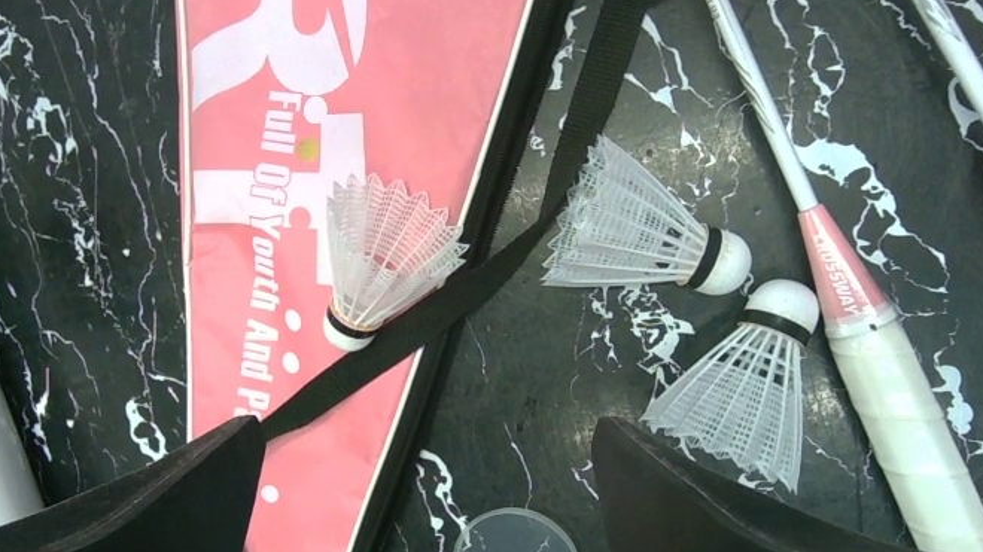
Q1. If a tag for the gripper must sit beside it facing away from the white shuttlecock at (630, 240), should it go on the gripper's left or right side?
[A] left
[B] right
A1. A

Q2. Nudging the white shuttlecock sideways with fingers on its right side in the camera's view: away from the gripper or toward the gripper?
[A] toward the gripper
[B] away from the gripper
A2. A

